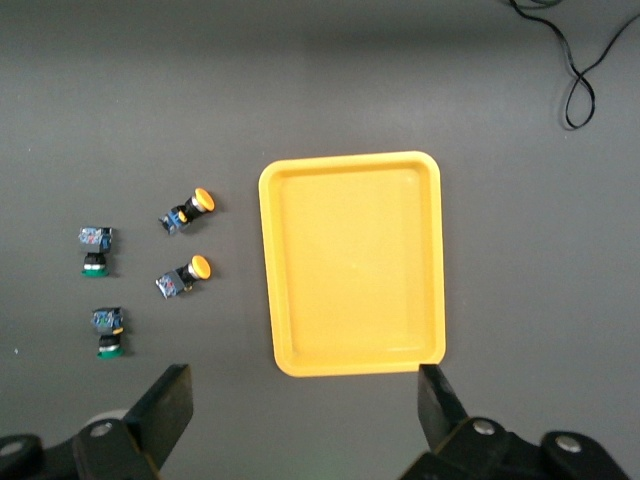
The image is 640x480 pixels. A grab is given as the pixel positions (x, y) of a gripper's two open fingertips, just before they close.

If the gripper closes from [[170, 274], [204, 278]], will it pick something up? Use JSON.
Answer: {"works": false, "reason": "too_narrow"}

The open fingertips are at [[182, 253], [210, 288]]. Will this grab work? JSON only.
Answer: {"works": true}

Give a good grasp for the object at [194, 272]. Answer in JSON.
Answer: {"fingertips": [[178, 261], [197, 291]]}

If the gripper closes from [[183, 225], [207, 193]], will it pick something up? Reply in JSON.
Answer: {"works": false, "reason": "too_narrow"}

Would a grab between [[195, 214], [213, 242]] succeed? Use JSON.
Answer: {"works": false, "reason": "finger_hits_object"}

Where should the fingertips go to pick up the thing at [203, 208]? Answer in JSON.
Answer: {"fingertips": [[182, 197], [199, 226]]}

